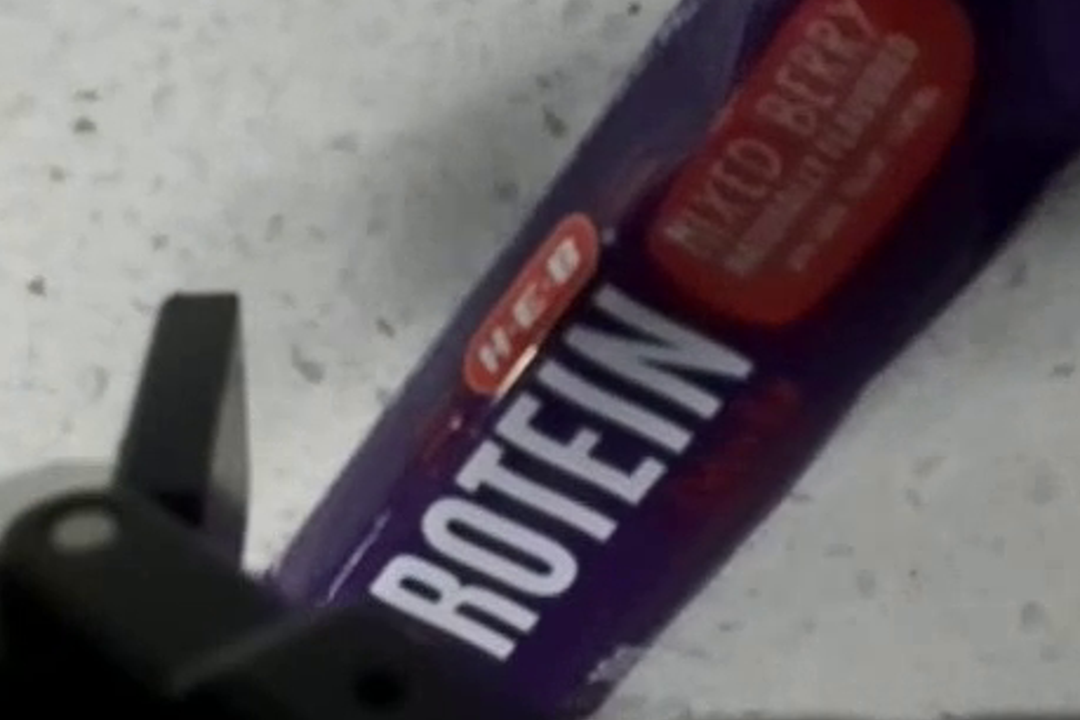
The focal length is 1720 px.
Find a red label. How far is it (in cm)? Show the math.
Position in the image: (791, 194)
Opposite edges: (740, 88), (902, 205)
Span in the image = √((902 − 740)² + (205 − 88)²) = 200 px
Real span ≈ 1.9 cm
Distance = focal length × real span / span in the image = 1720 × 1.9 / 200 = 16.3 cm
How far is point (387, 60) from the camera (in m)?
0.17
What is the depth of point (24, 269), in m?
0.19
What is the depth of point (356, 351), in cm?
19.0
